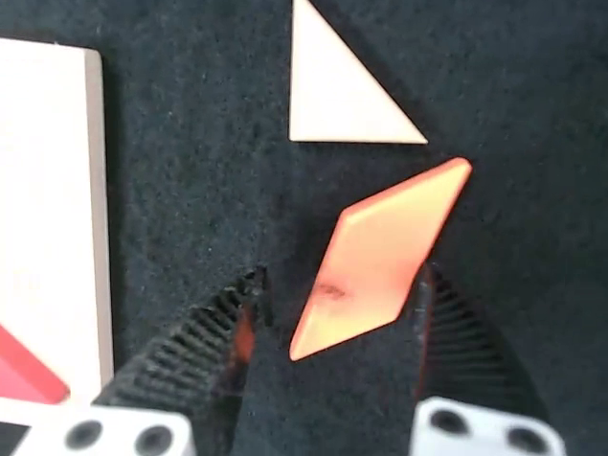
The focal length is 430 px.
distance from camera to point [368, 152]: 12.3 cm.
point [122, 166] z distance from camera: 12.6 cm.
point [59, 264] depth: 13.4 cm.
closest to lens, point [515, 252] or point [513, 394]: Point [513, 394].
point [581, 142] camera distance: 12.1 cm.
point [368, 295] observed depth: 13.0 cm.
est. distance point [515, 252] to point [368, 295]: 4.6 cm.
